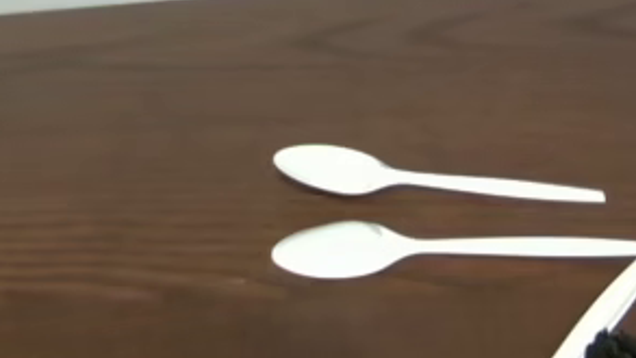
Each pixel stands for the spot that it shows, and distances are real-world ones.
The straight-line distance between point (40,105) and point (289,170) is 0.21 m.
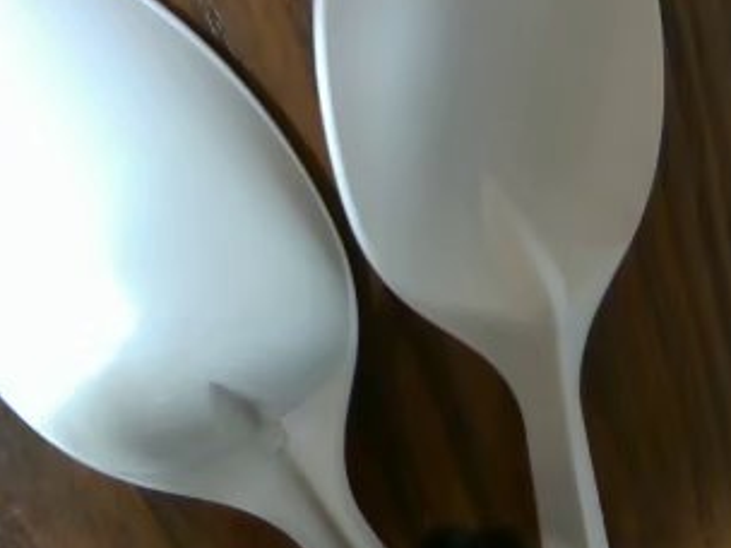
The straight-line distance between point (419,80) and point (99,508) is 0.06 m.
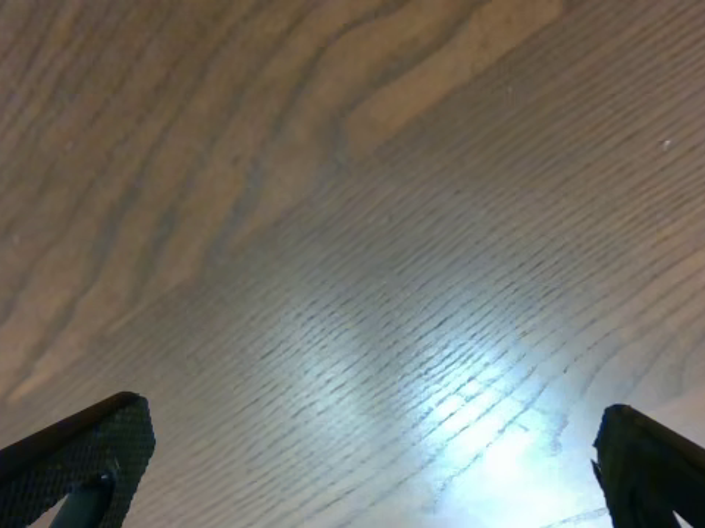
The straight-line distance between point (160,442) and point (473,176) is 0.21 m.
